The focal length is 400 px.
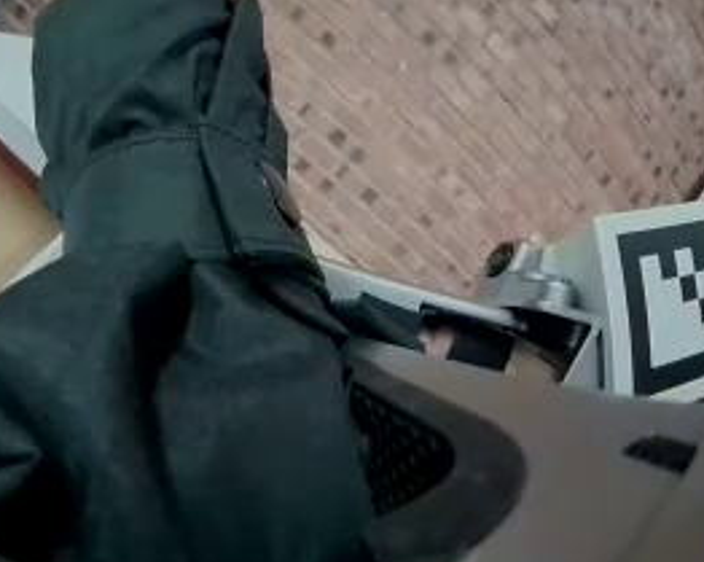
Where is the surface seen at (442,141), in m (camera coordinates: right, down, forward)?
(0.259, -0.361, 1.120)

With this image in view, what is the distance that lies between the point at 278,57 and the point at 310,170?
314 mm

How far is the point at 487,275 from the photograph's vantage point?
0.662 feet

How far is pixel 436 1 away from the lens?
93.4 centimetres

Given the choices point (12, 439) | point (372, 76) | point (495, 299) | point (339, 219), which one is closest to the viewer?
point (12, 439)

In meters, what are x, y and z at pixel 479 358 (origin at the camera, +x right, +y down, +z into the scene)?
(0.043, 0.027, 0.152)

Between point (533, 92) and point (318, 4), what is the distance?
2.153 ft

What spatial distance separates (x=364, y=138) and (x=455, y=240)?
16.60 inches

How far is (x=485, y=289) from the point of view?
195 mm

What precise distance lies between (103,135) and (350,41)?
1018 mm

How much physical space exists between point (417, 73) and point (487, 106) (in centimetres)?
22.4

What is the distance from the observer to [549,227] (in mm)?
1340

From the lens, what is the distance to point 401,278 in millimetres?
1305

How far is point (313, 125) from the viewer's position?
1.02m

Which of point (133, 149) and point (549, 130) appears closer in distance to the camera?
point (133, 149)

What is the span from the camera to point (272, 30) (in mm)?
875

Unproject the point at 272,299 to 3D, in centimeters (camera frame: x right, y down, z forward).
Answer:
(-1.8, 0.5, 9.5)

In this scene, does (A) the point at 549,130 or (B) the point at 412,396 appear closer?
(B) the point at 412,396

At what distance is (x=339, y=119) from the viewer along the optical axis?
3.373 feet

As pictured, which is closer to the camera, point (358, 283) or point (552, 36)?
point (358, 283)

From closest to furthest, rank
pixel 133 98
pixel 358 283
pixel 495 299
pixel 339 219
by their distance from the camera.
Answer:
pixel 133 98 < pixel 358 283 < pixel 495 299 < pixel 339 219

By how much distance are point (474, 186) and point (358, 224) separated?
34.7 cm

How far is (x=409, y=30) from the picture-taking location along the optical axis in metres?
0.96
